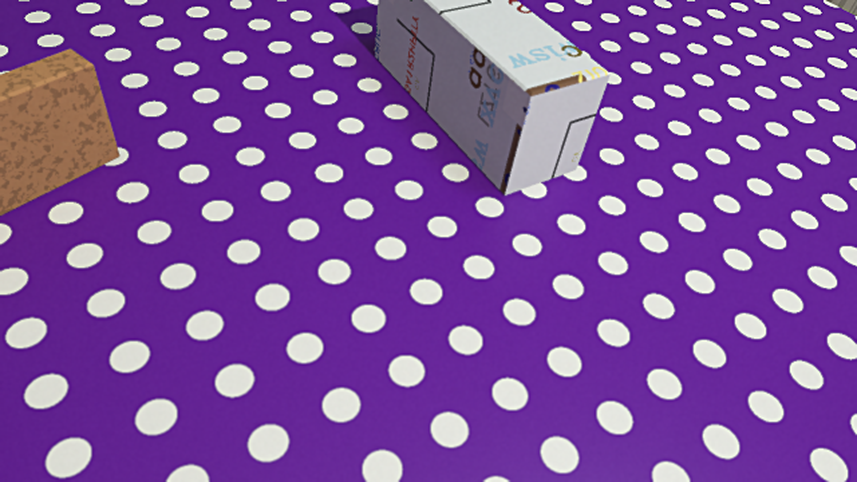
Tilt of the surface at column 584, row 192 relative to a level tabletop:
0°
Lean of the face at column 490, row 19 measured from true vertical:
90°
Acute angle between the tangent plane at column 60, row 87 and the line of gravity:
0°
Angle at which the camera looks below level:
46°
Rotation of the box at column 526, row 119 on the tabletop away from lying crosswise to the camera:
59°
